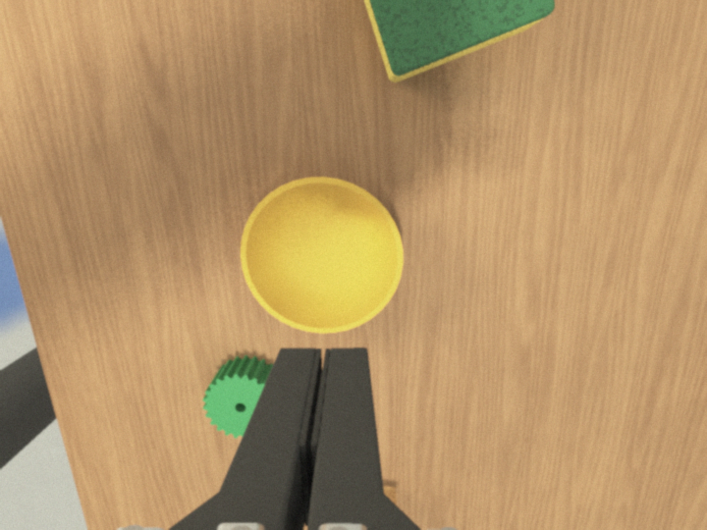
Range to the bowl at (321, 254)?
(A) 0.240 metres (B) 0.135 metres

A

I want to know how far the bowl at (321, 254) is from the gear at (236, 394).
(A) 0.100 metres (B) 0.054 metres (C) 0.029 metres (D) 0.184 metres

A

How far is the gear at (236, 394) from where the picture was taken?
(A) 0.249 metres (B) 0.502 metres

A

Can you tell how far pixel (424, 104) is from the camera?
(A) 0.052 metres (B) 0.217 metres (C) 0.106 metres

B

